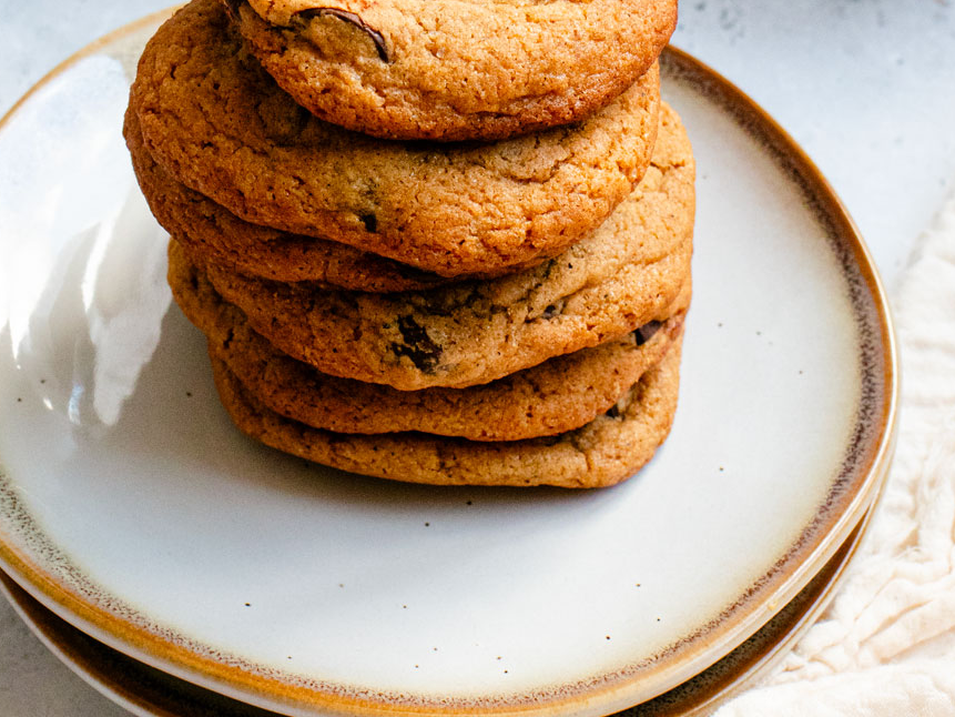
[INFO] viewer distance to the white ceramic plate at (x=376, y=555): 45.3 cm
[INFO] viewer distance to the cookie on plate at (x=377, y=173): 42.0 cm
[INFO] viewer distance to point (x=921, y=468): 49.1 cm
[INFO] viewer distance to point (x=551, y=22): 42.3 cm
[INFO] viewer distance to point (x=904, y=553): 47.5 cm
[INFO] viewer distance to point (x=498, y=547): 45.6 cm
